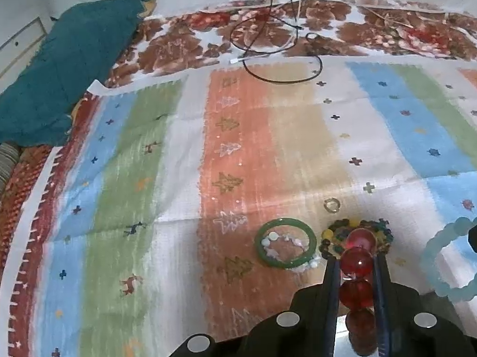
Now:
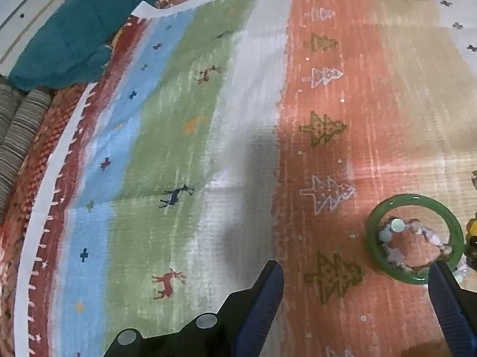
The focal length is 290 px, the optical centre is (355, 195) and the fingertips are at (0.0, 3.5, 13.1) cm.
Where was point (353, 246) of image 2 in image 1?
[246, 250]
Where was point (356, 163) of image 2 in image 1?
[247, 202]
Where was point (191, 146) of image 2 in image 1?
[143, 197]
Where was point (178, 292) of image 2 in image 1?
[138, 290]
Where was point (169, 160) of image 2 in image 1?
[127, 207]
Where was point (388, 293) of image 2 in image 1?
[269, 275]
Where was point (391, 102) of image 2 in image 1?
[272, 163]
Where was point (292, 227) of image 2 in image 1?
[209, 242]
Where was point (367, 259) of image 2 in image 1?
[255, 257]
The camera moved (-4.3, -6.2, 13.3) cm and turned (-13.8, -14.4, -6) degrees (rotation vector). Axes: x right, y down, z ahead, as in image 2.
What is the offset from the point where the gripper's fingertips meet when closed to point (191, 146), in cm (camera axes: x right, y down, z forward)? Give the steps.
Same point in image 1: (143, 197)
Lens distortion: too large to triangulate
Depth ~ 25.1 cm
Right of the camera ~ -16.1 cm
Down from the camera ~ -4.8 cm
Offset = (right, down, depth) - fingertips = (-16.1, -4.8, 25.1) - (0.0, 3.5, 13.1) = (-16.1, -8.3, 12.0) cm
Would closing now pinch that exact spot? no
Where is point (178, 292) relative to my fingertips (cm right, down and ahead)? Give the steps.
Same point in image 1: (138, 290)
Lens distortion: too large to triangulate
Depth ~ 19.1 cm
Right of the camera ~ -14.1 cm
Down from the camera ~ 7.8 cm
Offset = (right, down, depth) - fingertips = (-14.1, 7.8, 19.1) - (0.0, 3.5, 13.1) = (-14.1, 4.3, 6.0) cm
Would closing now pinch that exact spot? no
